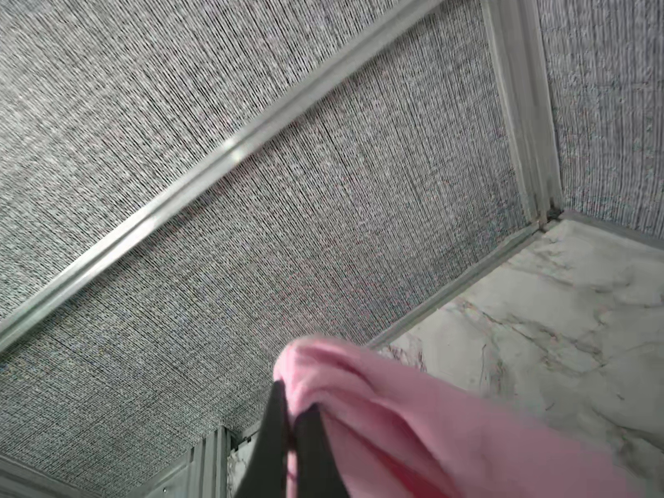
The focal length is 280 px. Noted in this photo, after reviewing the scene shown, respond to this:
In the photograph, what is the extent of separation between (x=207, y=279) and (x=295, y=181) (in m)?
0.200

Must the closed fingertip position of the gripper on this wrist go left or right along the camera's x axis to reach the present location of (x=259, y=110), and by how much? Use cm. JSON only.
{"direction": "left", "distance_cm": 8.4}

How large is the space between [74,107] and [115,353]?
34.7 centimetres

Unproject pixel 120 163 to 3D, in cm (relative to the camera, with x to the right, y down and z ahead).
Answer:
(-27.0, -10.2, 32.1)

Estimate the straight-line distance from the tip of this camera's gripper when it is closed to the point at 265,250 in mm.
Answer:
358

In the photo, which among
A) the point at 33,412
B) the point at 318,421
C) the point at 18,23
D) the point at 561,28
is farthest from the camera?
the point at 33,412

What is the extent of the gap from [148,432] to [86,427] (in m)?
0.103

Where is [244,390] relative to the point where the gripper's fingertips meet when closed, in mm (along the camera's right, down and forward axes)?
(-160, 211, 439)

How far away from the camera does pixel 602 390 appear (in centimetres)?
34.5

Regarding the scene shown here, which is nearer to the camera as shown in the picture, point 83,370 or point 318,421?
point 318,421

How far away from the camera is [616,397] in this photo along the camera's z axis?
337mm

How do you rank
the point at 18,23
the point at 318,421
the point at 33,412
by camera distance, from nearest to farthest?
the point at 318,421 → the point at 18,23 → the point at 33,412

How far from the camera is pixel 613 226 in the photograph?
465 mm

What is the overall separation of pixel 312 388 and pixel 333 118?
1.219ft

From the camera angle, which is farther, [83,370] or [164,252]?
[83,370]

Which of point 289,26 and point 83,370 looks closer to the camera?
point 289,26

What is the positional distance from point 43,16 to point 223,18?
18.3 centimetres

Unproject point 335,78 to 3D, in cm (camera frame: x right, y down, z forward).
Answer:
(0.2, -20.0, 34.5)

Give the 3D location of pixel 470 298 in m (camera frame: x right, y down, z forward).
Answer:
(0.220, 0.074, 0.489)

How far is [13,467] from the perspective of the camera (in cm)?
42.4

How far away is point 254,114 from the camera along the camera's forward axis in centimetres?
35.5

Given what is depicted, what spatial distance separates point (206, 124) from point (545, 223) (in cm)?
59.2

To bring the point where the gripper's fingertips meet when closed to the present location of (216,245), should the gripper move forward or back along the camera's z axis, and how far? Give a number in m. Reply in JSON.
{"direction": "forward", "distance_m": 0.311}

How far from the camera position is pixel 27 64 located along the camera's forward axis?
0.253m

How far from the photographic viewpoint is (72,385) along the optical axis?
0.412 metres

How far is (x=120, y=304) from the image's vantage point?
1.277 ft

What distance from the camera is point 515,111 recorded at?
467mm
